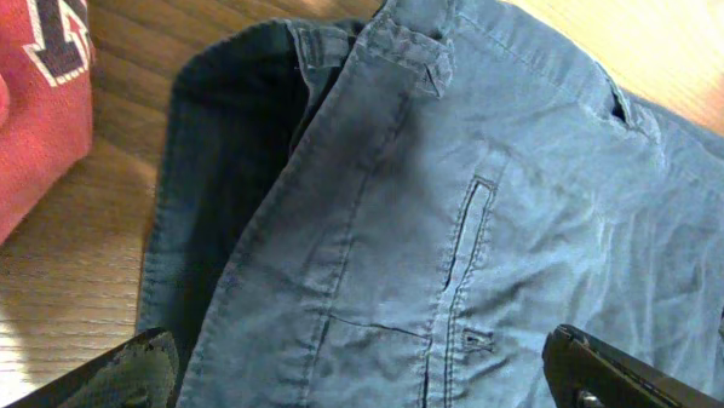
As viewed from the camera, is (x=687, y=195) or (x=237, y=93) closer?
(x=237, y=93)

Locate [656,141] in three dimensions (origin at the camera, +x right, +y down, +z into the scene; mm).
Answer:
(181, -39, 240)

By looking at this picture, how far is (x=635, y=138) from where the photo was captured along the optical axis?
22.4 centimetres

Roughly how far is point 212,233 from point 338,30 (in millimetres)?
77

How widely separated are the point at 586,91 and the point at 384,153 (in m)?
0.12

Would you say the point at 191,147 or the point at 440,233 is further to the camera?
the point at 440,233

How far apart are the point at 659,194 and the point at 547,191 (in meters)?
0.13

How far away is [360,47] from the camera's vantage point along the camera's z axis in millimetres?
114

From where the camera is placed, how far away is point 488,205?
177 mm

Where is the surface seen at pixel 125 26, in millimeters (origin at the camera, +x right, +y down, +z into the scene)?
(-73, -55, 121)

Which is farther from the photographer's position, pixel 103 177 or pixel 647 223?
pixel 647 223

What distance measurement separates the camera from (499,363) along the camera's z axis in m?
0.18

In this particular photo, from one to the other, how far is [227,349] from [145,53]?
9.5 cm

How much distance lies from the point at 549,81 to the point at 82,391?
185 mm

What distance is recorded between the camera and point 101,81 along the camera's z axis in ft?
0.39

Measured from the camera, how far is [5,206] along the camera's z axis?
9.4 centimetres

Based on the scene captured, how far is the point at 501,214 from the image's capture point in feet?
0.60

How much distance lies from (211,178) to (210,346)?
0.182ft

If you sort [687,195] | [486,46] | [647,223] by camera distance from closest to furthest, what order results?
1. [486,46]
2. [647,223]
3. [687,195]

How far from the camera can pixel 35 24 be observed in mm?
85

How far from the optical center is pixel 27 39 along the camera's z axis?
0.09 meters

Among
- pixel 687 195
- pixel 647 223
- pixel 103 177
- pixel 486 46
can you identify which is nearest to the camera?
pixel 103 177

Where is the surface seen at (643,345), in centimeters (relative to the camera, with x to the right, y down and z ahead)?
(18.0, 9.1, 24.8)
